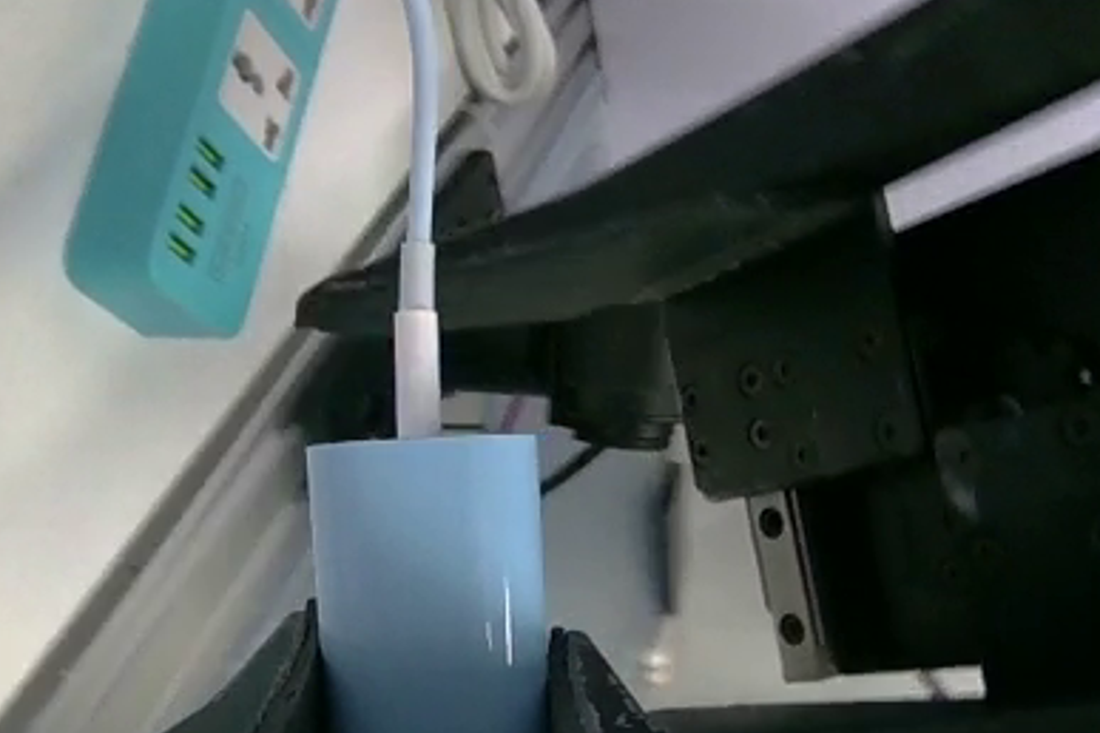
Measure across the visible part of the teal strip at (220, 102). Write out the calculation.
Real size ≈ 5.7 cm
Edges: (123, 71), (299, 128)
Size in the image = √((299 - 123)² + (128 - 71)²) = 185 px
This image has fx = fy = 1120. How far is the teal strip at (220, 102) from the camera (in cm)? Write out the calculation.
Depth = focal length · real size / size in the image = 1120 · 5.7 / 185 = 34.5 cm
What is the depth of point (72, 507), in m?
0.332
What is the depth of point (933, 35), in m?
0.144
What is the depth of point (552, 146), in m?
0.651
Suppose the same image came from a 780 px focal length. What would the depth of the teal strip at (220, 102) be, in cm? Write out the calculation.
Depth = focal length · real size / size in the image = 780 · 5.7 / 185 = 24.0 cm
